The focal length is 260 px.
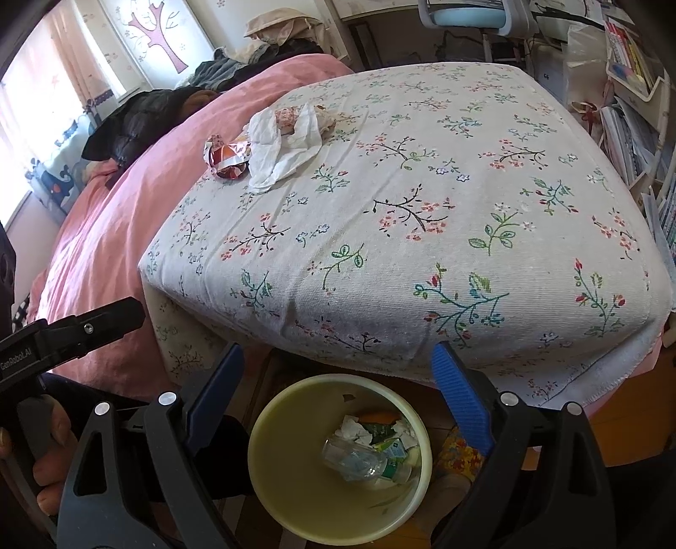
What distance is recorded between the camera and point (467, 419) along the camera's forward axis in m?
0.07

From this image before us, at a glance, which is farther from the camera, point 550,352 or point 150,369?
point 150,369

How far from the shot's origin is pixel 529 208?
12.3 cm

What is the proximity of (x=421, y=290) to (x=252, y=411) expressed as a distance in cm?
49.5

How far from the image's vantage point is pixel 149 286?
0.26 metres

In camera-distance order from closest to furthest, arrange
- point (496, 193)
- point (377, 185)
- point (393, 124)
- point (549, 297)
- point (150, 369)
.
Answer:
point (549, 297) → point (496, 193) → point (377, 185) → point (393, 124) → point (150, 369)

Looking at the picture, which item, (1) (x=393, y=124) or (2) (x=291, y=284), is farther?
(1) (x=393, y=124)

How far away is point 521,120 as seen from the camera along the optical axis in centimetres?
17.8

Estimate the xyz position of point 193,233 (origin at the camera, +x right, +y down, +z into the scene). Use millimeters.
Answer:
(-144, -42, 234)

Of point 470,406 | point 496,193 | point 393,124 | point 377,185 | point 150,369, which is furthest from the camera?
point 150,369

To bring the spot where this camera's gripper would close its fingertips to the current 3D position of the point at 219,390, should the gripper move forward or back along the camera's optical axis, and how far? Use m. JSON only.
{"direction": "back", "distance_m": 0.049}

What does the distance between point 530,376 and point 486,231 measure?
0.14 m

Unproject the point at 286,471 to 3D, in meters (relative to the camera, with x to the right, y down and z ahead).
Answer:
(-0.072, 0.284, 0.294)

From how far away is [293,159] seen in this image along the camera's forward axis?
0.24 m

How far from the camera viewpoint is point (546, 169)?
134 millimetres

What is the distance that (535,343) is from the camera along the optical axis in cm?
10.4

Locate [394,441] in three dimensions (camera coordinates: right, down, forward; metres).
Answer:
(0.102, 0.292, 0.382)

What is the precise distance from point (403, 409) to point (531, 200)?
0.22m

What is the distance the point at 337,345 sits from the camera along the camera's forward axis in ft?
0.59

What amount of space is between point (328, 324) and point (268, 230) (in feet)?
0.28

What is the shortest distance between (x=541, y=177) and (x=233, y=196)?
0.28m

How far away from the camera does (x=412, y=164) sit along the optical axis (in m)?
0.18

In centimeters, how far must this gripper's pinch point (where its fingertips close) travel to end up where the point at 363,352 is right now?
4.9

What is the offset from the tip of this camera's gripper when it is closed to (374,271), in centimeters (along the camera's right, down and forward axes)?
(1.9, -3.8, 0.8)

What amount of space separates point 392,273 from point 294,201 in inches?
4.38

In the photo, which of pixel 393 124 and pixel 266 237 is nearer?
pixel 266 237

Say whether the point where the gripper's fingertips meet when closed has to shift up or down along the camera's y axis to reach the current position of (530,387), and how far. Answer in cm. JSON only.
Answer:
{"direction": "down", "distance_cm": 6.6}
